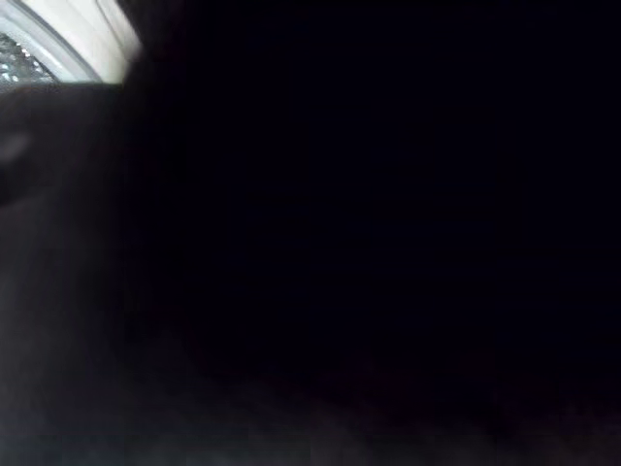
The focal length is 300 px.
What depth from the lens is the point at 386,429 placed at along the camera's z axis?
0.039 m

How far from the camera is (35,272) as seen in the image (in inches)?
1.81

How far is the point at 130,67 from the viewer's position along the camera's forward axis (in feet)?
0.236

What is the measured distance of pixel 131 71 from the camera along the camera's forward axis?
6.7 cm

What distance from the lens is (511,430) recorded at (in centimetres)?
3.8

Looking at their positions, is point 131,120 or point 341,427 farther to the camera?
point 131,120

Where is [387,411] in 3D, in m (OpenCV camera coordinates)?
(0.009, 0.021, 0.041)

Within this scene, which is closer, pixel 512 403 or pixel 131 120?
pixel 512 403

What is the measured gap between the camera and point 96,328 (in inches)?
1.88

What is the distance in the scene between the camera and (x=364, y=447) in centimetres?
3.8

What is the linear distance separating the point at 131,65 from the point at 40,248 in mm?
53

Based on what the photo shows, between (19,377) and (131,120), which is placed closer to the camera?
(19,377)

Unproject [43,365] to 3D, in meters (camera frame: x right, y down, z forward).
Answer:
(-0.037, 0.015, 0.041)

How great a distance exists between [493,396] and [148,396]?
0.157 ft

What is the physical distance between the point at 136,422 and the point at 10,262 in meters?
0.030

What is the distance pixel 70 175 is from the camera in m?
0.053

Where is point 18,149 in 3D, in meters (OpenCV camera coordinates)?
(-0.049, -0.017, 0.049)

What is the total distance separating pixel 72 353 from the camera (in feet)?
0.145

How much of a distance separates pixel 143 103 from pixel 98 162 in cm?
1.7

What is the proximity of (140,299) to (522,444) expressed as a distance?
0.194 ft
